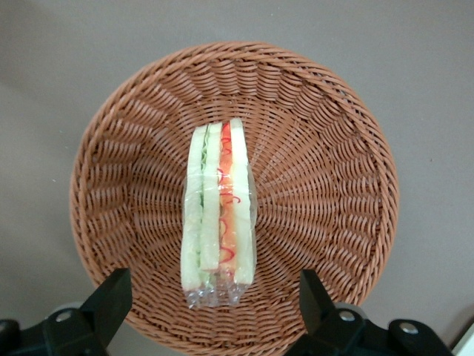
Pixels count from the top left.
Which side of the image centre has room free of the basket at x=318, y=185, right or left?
left
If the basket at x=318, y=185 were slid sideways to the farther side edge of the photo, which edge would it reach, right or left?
left
